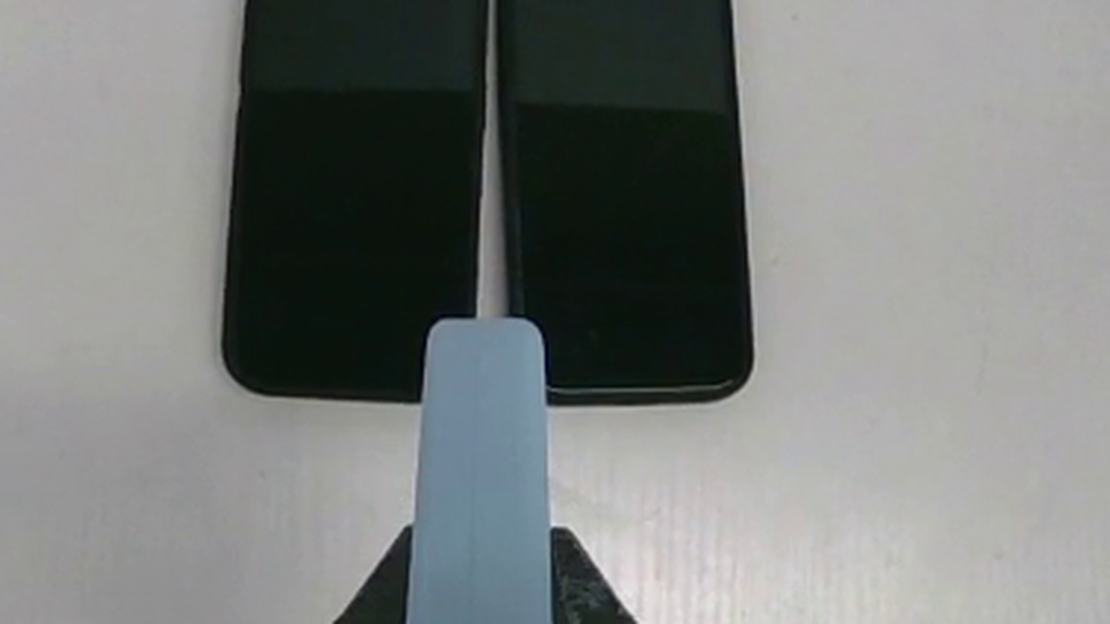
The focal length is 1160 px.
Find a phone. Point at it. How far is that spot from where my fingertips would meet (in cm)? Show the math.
Where the fingertips would meet: pixel (491, 549), depth: about 14.9 cm
Phone: pixel (363, 16), depth: about 35.8 cm
Forward = object depth - fingertip depth = 35.8 - 14.9 = 20.9 cm
Right of the fingertips: about -4.2 cm
Down from the fingertips: about -14.1 cm
Distance = sqrt(forward^2 + right^2 + down^2) = sqrt(20.9^2 + (-4.2)^2 + (-14.1)^2) = 25.6 cm
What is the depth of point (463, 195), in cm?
35.5
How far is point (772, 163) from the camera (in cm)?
37.8
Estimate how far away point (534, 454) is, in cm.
11.2
